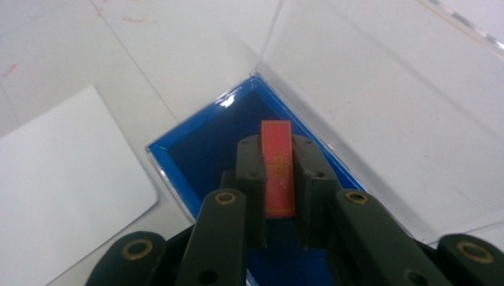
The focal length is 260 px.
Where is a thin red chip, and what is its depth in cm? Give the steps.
Location: (275, 128)
Edges: (275, 120), (279, 218)
Apparent size = √((279 − 275)² + (218 − 120)²) = 98 px
Real size ≈ 3.5 cm
Distance from the camera = focal length × real size / apparent size = 260 × 3.5 / 98 = 9.3 cm
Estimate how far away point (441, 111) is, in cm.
17.1
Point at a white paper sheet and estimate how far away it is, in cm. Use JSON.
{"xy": [77, 190], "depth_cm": 16.2}
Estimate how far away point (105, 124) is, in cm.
17.8
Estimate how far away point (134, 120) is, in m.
0.179
